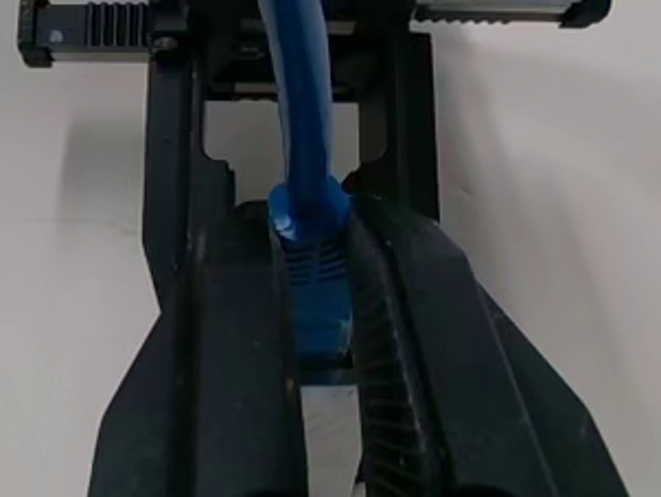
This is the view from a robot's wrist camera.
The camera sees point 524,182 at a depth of 19.2 cm.
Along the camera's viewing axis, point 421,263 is 7.8 cm out.
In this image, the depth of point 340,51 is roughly 13.4 cm.
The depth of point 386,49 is 13.0 cm.
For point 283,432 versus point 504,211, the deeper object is point 504,211.
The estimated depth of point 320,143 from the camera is 8.2 cm.
